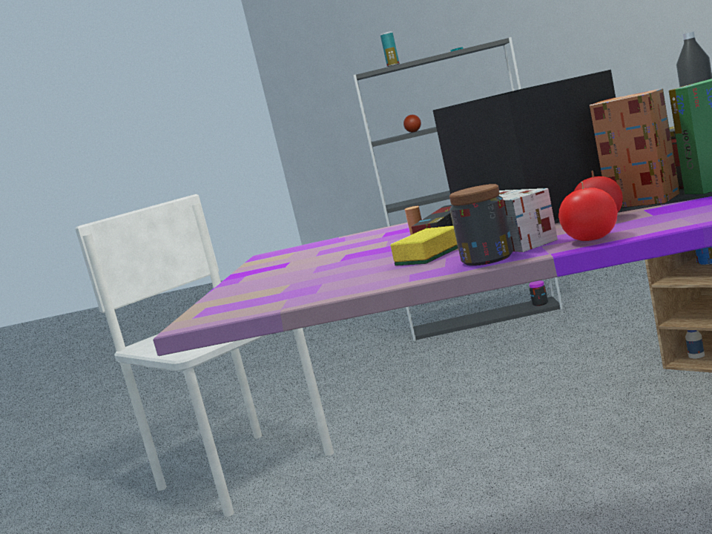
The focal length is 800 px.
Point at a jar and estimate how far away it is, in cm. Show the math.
Location: (480, 225)
Edge pixels: (473, 187), (488, 263)
Apparent span = √((488 − 473)² + (263 − 187)²) = 77 px
Real span ≈ 10.9 cm
Distance from the camera = focal length × real span / apparent span = 800 × 10.9 / 77 = 113.2 cm
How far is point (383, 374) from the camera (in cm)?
306.5
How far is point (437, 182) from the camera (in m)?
5.433
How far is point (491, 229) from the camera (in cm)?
110.8
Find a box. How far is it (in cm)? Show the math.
Location: (636, 147)
Edge pixels: (626, 96), (645, 205)
Apparent span = √((645 − 626)² + (205 − 96)²) = 111 px
Real span ≈ 17.5 cm
Distance from the camera = focal length × real span / apparent span = 800 × 17.5 / 111 = 126.1 cm
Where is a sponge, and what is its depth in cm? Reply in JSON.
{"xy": [424, 246], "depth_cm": 122.3}
